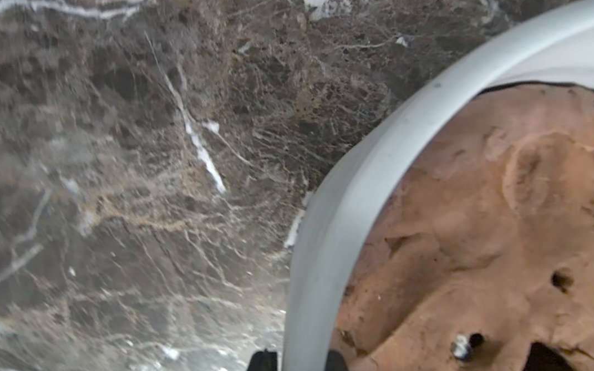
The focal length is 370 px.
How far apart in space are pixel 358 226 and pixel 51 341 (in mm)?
245

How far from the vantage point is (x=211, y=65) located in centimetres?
24.9

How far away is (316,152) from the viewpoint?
0.251m

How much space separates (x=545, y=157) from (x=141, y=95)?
0.751 ft

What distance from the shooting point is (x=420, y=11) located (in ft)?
0.842

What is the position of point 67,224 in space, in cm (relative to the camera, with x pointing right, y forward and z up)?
(-14.7, 24.3, -2.3)

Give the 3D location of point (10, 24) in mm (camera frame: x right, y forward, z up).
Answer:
(-191, 244, 102)

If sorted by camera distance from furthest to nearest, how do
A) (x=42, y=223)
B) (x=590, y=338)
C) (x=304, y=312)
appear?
(x=42, y=223)
(x=590, y=338)
(x=304, y=312)

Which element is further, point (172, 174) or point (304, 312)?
point (172, 174)

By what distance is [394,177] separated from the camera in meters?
0.079

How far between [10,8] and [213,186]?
0.581 feet

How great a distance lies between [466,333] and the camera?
115mm

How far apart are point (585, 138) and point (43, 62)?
11.61 inches

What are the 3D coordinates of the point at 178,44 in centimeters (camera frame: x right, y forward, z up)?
(-8.0, 24.9, 9.0)

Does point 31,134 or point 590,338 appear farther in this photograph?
point 31,134

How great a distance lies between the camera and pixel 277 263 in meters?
0.249

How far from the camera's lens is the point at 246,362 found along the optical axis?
246 mm

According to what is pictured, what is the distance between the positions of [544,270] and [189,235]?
0.196 meters

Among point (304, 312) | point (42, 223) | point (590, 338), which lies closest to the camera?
point (304, 312)

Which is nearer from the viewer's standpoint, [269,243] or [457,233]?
[457,233]

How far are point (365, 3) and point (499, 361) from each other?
0.221m

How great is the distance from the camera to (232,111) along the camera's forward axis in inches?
9.81

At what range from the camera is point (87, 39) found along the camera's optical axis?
24.6cm
